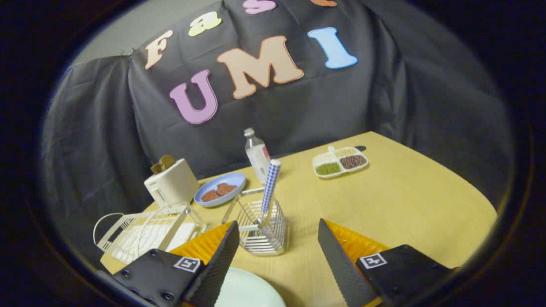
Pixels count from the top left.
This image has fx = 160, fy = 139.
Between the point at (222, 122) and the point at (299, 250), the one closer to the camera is the point at (299, 250).
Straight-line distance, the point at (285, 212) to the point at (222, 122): 26.0 in.
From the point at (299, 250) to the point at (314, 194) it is 6.6 in.
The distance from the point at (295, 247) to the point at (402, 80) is 35.4 in.
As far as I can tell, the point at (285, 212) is 12.7 in from the camera.
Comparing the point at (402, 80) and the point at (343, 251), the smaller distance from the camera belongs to the point at (343, 251).
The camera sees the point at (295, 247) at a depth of 8.8 in.
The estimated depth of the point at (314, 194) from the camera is 14.0 in.
